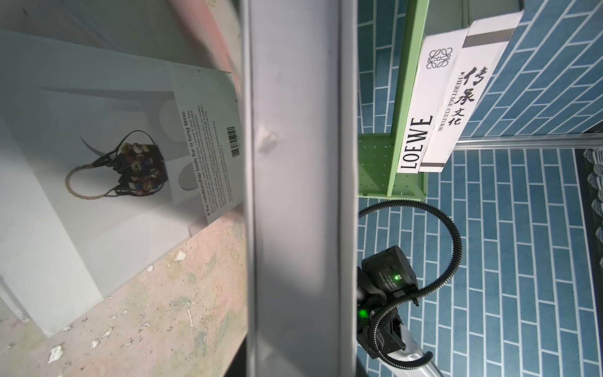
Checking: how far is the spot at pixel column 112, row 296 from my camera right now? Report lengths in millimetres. 216 mm.
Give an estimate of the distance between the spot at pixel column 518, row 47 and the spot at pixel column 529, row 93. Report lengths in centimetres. 17.5 cm.
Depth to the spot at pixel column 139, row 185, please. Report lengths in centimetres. 19.1 cm.
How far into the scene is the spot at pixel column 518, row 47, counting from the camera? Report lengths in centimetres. 46.2 cm.
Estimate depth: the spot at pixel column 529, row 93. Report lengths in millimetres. 562 mm.
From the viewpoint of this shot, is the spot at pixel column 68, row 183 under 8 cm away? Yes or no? No.
